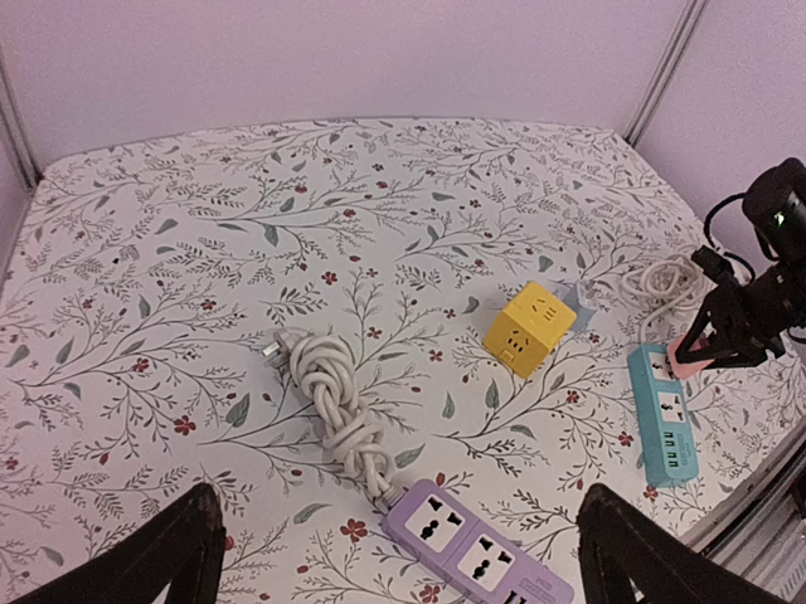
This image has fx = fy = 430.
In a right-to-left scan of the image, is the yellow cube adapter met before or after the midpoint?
Before.

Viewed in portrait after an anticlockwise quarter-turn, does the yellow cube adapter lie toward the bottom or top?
Top.

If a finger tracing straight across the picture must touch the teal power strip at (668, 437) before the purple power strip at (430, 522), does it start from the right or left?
Right.

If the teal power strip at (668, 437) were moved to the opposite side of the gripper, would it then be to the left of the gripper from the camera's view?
Yes.

